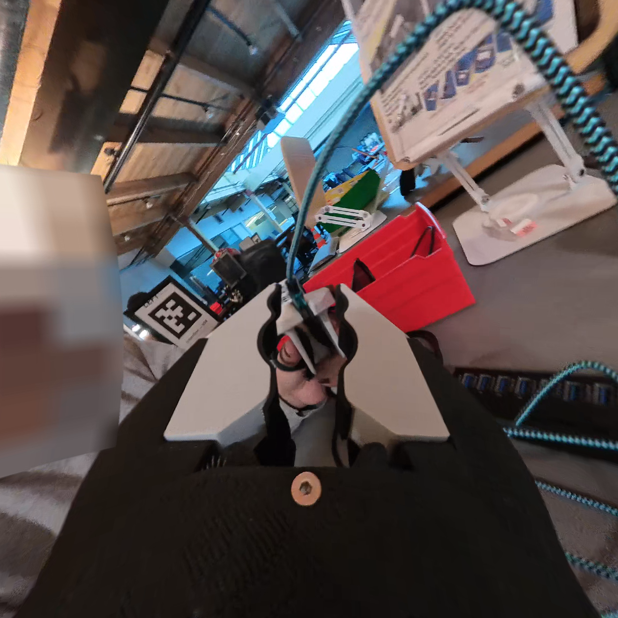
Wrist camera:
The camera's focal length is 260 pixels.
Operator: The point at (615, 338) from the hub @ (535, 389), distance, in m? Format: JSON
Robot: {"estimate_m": 0.081}
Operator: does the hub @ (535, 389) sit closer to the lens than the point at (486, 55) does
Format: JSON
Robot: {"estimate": true}
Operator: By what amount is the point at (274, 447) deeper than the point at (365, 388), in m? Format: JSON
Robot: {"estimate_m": 0.240}
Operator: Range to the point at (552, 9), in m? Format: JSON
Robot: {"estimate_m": 0.236}
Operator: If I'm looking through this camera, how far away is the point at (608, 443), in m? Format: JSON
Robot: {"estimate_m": 0.144}
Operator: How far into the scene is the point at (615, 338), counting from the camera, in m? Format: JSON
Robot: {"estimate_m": 0.200}
